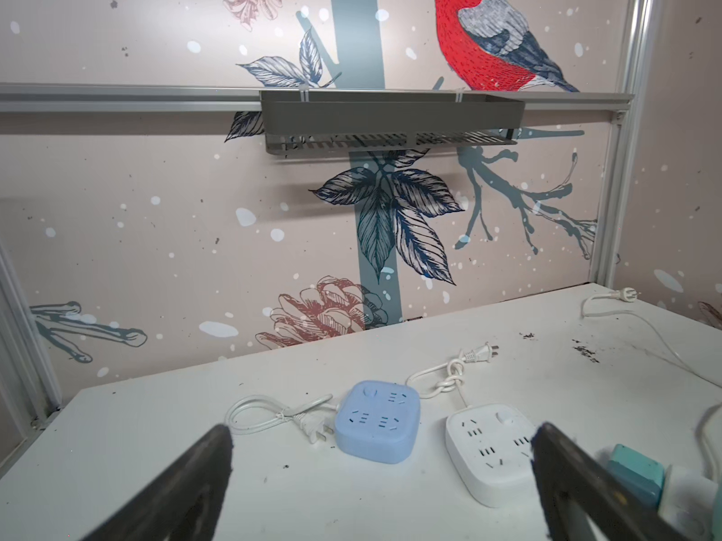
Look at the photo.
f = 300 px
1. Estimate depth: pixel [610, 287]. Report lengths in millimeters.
It's roughly 771 mm from the lens.
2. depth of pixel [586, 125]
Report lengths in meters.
About 0.67 m from the camera.
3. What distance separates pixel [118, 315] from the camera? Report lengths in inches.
That's 21 in.
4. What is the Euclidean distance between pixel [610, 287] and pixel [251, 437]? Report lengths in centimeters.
Roughly 90 cm in a straight line.
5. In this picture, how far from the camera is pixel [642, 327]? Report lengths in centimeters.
It's roughly 56 cm from the lens.
